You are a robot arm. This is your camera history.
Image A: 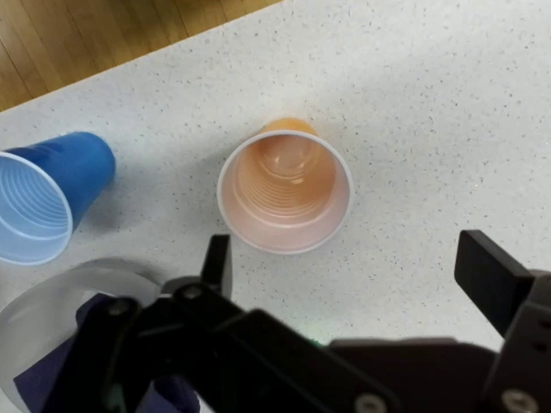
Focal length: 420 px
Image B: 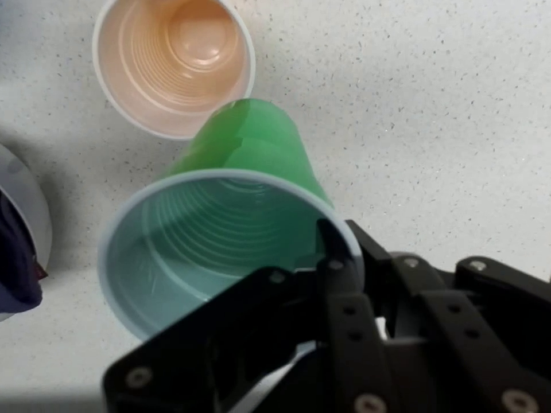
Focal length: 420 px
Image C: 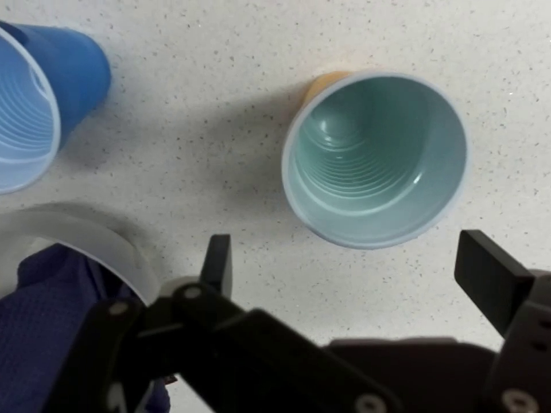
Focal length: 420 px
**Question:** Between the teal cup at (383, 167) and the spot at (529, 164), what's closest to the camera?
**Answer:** The teal cup at (383, 167).

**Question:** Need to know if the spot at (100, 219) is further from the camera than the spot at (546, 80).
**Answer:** Yep.

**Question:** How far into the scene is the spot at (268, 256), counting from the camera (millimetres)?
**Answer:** 377 millimeters.

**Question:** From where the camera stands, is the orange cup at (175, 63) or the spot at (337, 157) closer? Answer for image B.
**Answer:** The orange cup at (175, 63).

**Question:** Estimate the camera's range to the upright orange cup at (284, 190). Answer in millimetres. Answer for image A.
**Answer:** 381 millimeters.

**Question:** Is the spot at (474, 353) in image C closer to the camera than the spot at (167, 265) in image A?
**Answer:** Yep.

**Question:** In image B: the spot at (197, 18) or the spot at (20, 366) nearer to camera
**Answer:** The spot at (197, 18).

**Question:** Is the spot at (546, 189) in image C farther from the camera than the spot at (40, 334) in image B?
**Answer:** Nope.

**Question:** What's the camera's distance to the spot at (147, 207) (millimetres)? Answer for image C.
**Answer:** 358 millimeters.

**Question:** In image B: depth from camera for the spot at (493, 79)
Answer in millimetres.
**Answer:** 360 millimeters.

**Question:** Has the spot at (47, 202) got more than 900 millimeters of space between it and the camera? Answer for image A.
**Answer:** Nope.

